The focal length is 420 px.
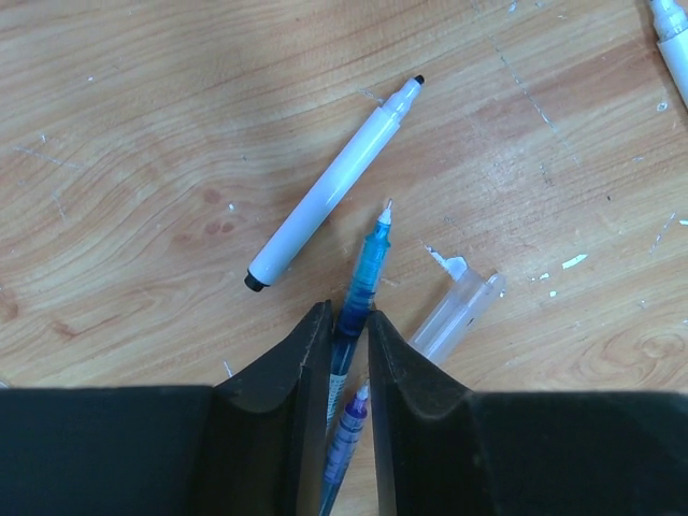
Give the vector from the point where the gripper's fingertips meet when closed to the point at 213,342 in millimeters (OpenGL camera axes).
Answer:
(-50, -11, -6)

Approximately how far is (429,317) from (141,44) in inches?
4.98

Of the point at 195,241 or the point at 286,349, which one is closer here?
the point at 286,349

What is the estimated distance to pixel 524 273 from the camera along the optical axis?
0.15 m

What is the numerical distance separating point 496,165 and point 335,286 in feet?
0.22

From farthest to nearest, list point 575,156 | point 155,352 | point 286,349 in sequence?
point 155,352
point 575,156
point 286,349

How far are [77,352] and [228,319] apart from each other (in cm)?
6.1

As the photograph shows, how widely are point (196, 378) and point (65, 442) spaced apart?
137 millimetres

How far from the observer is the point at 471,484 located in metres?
0.03

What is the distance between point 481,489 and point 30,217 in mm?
166

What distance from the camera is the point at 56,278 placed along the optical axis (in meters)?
0.15

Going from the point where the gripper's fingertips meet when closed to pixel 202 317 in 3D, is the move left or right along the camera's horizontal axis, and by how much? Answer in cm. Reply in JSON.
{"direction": "left", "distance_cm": 5.3}

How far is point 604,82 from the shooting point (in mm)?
127

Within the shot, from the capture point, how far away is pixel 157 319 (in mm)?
153

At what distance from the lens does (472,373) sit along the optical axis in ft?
0.52

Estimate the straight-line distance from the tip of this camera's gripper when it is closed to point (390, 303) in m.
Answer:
0.01

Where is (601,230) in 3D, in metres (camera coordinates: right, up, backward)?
(0.085, 0.011, -0.141)

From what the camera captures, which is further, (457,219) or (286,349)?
(457,219)

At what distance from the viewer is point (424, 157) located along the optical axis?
0.441 feet

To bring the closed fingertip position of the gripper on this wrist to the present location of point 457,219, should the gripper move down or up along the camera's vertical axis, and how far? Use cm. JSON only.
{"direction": "up", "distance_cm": 3.3}

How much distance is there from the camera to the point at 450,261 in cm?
14.5

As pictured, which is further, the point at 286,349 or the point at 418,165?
the point at 418,165

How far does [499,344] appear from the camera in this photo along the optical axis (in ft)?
0.51

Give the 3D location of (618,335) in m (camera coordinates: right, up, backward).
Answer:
(0.099, -0.027, -0.153)

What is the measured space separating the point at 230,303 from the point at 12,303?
0.08 meters

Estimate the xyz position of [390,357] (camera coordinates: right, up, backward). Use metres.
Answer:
(0.009, -0.022, -0.096)

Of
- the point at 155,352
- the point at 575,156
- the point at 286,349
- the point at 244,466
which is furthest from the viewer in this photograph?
the point at 155,352
